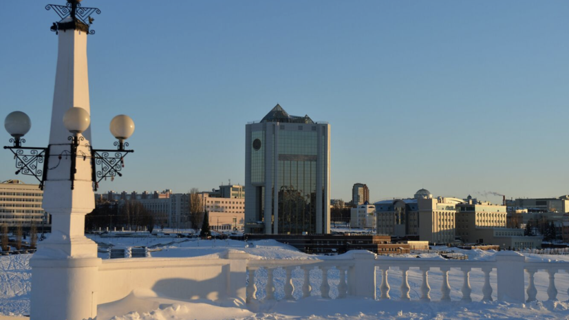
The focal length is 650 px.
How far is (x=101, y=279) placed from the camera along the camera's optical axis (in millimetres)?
9930

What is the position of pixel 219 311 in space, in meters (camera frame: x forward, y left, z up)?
(10.46, 1.04, -2.44)

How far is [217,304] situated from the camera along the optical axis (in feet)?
35.8

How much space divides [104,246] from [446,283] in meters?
71.8

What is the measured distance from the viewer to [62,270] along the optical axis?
364 inches

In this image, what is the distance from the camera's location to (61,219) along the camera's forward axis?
31.1 ft

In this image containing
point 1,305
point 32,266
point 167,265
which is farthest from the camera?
point 1,305

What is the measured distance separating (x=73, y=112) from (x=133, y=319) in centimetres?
304

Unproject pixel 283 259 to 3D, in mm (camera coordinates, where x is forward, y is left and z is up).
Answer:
(12273, 13, -1872)

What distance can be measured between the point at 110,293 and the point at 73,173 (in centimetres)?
201

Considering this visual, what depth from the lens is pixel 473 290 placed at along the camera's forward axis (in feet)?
98.1

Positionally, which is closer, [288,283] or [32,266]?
[32,266]

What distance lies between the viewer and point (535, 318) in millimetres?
10312

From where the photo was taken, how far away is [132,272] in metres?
10.5

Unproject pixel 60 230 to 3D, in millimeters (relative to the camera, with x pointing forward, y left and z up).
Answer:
(9453, 3255, -1022)

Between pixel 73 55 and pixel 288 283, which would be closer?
pixel 73 55

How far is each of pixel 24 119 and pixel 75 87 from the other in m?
0.95

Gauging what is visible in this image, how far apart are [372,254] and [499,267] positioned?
2394mm

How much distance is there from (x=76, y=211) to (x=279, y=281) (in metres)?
22.3

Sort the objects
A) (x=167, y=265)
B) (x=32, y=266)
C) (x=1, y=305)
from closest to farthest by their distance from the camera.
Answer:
(x=32, y=266) < (x=167, y=265) < (x=1, y=305)

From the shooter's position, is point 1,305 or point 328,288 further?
point 1,305

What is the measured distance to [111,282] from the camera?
10102mm

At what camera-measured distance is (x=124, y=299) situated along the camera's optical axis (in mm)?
10062
